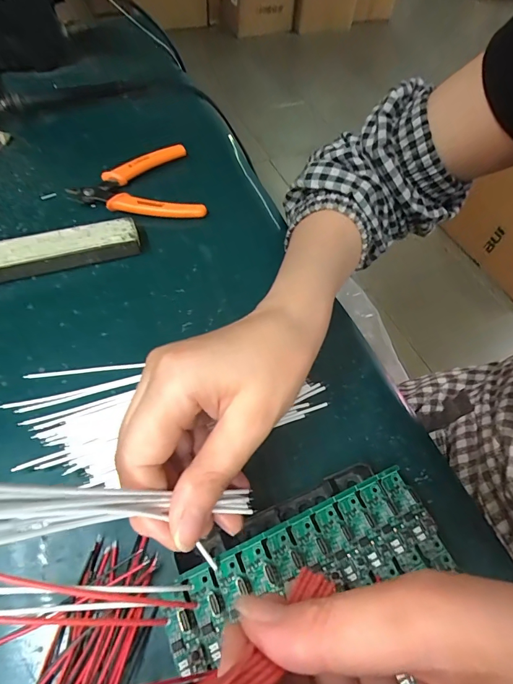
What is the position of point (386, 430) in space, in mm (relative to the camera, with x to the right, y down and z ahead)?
(86, 59, 249)

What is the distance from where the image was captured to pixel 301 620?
0.11 m

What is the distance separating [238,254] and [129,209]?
0.362ft

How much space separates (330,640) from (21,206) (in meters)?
0.39

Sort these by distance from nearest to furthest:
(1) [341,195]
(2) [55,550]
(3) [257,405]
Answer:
1. (3) [257,405]
2. (2) [55,550]
3. (1) [341,195]

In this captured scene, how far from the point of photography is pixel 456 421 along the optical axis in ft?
1.15

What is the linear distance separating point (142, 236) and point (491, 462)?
33.6cm

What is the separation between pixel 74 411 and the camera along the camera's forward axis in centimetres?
24.7

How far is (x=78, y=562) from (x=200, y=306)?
183mm

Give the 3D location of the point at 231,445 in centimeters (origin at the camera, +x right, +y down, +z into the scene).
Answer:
(-1.1, 4.6, 16.6)

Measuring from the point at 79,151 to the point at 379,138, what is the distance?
32.0 cm

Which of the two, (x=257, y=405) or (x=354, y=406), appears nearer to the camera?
(x=257, y=405)

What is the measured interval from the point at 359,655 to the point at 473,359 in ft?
4.50

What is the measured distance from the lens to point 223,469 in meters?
0.16

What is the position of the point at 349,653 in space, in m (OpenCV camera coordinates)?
(0.026, 0.087, 0.105)

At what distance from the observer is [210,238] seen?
1.099 ft

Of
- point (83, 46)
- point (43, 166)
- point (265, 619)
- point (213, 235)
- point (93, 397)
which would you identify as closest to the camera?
point (265, 619)

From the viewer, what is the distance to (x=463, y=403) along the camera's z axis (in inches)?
14.19

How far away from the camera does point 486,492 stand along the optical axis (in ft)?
0.92

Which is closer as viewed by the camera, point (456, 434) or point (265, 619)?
point (265, 619)

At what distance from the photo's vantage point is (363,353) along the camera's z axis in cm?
28.0

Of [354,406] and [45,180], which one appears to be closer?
[354,406]

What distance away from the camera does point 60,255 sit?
0.30m
